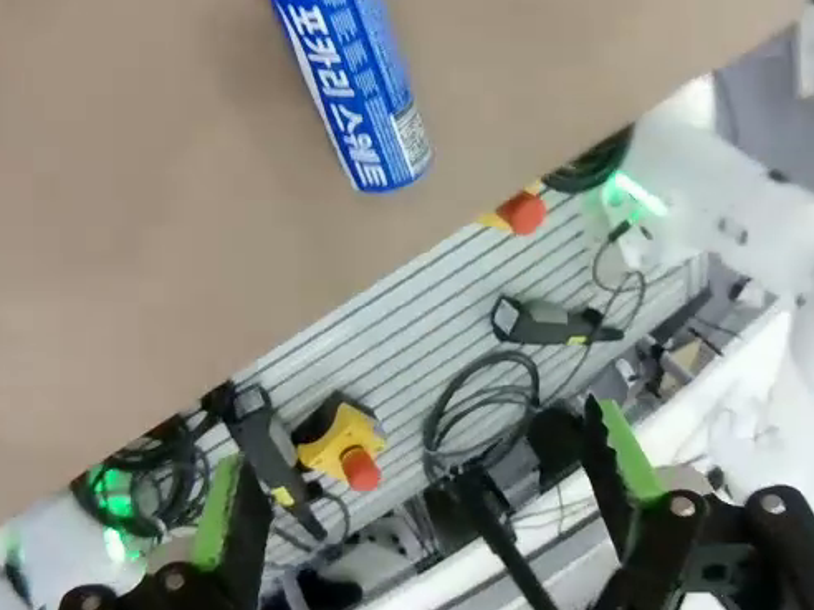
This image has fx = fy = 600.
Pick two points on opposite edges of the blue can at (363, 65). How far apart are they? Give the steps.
Real size ~ 4.9 cm
Edges: (309, 88), (398, 51)
Apparent size = sqrt((398 - 309)**2 + (88 - 51)**2) = 96 px
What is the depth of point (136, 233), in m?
0.33
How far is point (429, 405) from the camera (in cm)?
76.2
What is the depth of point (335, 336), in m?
0.64
